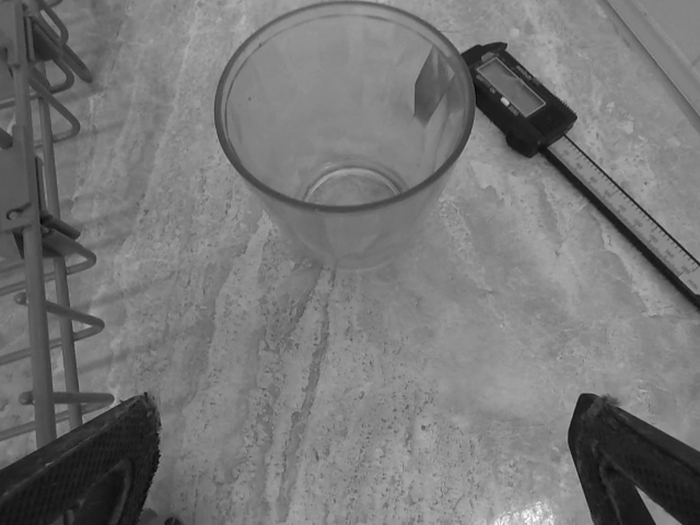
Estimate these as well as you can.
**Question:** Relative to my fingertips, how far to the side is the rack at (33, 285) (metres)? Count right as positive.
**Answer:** -0.101

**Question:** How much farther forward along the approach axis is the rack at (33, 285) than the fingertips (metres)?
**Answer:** 0.042

